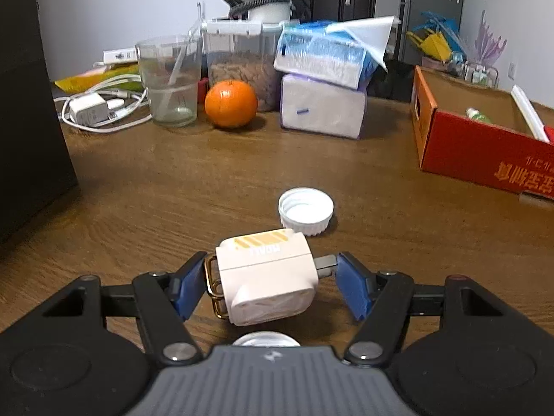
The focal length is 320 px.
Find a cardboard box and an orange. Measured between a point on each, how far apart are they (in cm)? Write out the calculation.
Cardboard box: at (500, 154), depth ≈ 27.2 cm
Orange: at (229, 100), depth ≈ 36.1 cm
Offset across the image ≈ 29.4 cm
Depth offset = 36.1 - 27.2 = 8.9 cm
Total distance = sqrt(offset across the image^2 + depth offset^2) = sqrt(29.4^2 + 8.9^2) = 30.7 cm
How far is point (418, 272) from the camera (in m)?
0.20
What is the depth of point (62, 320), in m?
0.06
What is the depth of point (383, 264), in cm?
20.9
